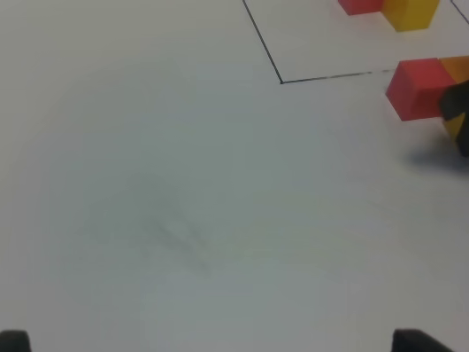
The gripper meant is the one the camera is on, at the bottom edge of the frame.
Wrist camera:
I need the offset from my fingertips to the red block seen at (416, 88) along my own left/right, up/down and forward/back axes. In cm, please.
Go 15.3 centimetres to the right, 0.8 centimetres up and 29.2 centimetres forward.

